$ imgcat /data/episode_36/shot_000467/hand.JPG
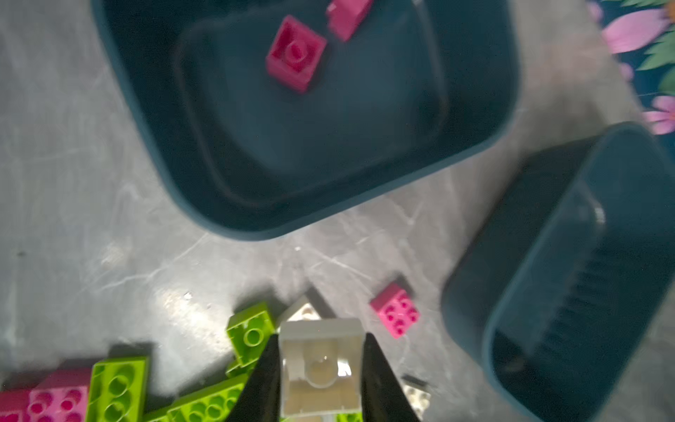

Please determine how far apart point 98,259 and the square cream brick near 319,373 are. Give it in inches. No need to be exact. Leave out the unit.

8

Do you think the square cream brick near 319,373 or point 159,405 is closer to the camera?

square cream brick near 319,373

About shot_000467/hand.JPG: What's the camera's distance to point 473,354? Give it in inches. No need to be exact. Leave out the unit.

8

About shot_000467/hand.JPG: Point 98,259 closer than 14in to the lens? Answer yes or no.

yes

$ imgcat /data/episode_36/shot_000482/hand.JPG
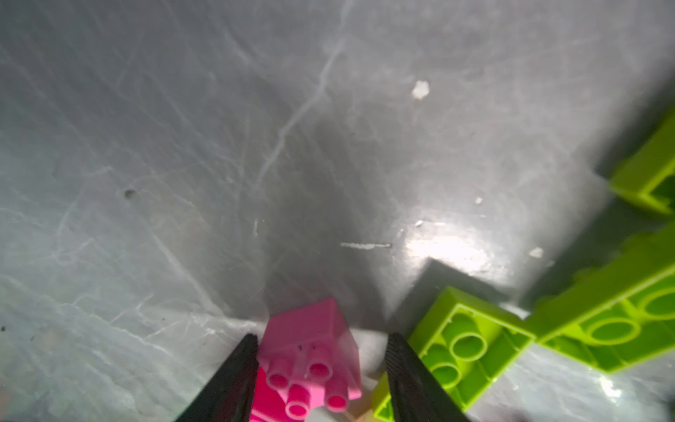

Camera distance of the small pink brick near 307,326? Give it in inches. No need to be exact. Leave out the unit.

3

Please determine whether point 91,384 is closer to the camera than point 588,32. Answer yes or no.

no

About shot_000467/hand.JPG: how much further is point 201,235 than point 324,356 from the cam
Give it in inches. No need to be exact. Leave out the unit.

4

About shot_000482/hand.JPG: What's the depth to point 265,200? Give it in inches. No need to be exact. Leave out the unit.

3

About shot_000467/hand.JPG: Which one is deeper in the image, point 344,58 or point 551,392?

point 551,392

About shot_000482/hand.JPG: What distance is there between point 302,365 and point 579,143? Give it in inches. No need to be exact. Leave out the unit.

4

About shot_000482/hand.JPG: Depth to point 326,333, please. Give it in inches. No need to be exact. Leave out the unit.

3

